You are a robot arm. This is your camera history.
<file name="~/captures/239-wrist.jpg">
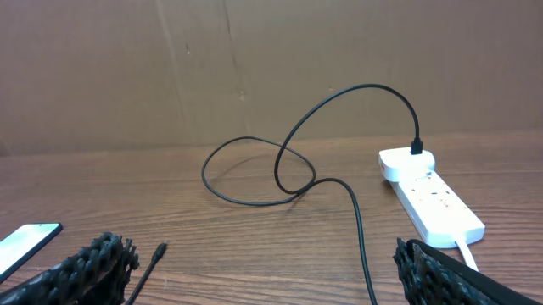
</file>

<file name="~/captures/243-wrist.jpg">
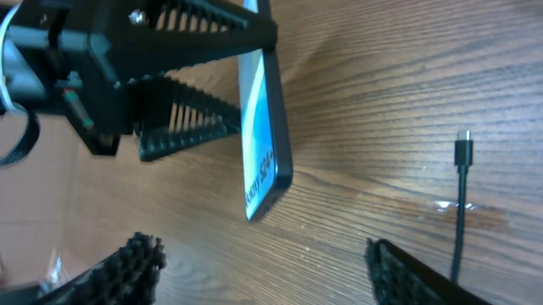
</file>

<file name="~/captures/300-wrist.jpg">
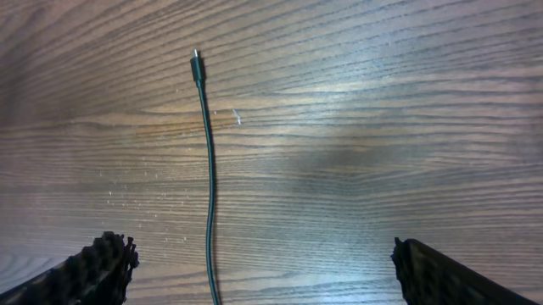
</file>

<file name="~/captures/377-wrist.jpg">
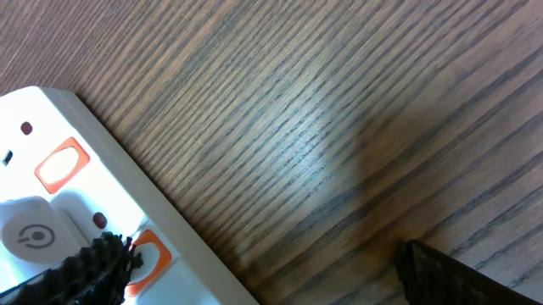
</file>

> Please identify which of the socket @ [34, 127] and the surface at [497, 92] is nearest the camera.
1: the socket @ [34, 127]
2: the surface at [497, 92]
2
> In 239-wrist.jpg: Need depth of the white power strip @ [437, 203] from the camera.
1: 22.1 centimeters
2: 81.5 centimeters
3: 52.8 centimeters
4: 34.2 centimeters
4
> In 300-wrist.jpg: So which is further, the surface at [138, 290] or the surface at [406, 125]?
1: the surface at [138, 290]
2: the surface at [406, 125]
1
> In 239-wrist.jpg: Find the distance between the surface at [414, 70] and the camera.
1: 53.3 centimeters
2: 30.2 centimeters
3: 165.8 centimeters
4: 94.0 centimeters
1
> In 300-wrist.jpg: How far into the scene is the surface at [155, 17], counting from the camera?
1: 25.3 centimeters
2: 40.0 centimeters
1
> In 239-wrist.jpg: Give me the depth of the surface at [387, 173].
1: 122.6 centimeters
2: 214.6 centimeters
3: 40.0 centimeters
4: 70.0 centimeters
3
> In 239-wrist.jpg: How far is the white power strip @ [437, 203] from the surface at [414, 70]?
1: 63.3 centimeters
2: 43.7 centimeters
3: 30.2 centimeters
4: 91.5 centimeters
3
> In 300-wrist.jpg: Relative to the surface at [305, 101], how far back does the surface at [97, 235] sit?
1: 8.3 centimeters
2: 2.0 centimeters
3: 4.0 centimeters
1
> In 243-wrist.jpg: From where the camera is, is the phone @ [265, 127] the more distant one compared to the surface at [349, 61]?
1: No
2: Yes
1
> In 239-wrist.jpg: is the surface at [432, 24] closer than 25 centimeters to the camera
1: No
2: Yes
1
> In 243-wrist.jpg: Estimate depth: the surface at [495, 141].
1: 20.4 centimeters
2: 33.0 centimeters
1
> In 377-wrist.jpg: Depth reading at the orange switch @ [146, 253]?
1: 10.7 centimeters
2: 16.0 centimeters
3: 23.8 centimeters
1
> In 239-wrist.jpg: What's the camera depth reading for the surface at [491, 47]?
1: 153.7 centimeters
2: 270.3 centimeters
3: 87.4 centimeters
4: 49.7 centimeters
4
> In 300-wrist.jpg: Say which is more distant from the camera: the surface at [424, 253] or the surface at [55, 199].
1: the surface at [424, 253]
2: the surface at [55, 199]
2
